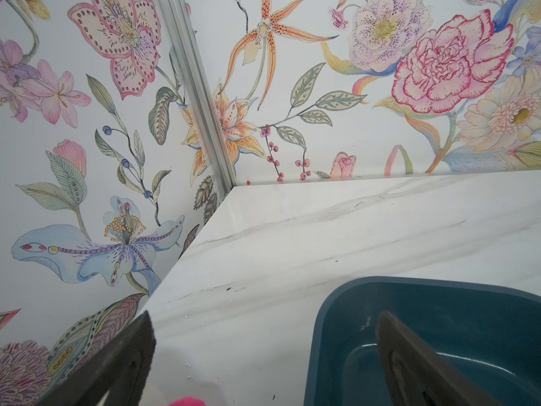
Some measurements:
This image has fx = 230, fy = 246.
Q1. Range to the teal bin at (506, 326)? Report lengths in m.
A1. 0.163

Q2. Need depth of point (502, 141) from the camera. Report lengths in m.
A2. 0.400

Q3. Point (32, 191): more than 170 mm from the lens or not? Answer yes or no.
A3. yes

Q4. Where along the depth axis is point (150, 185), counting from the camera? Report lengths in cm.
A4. 37.9

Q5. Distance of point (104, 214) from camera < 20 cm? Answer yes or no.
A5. no

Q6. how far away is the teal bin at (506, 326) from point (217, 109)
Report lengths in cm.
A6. 52.1

